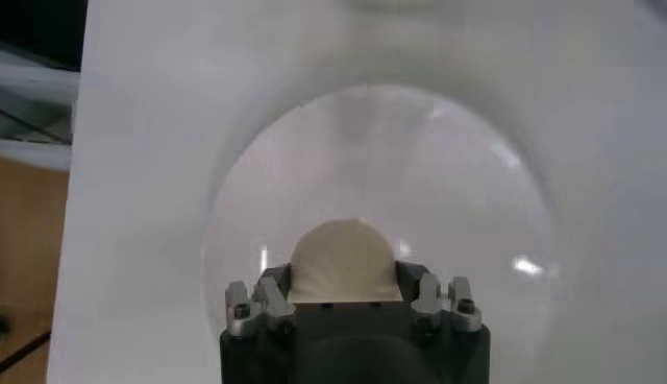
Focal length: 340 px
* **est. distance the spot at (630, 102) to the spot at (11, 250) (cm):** 141.7
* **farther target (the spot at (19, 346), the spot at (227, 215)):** spot at (19, 346)
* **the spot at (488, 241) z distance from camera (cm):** 32.5
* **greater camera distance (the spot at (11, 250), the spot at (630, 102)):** spot at (11, 250)
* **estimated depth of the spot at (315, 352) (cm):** 13.3
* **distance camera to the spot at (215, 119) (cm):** 30.9
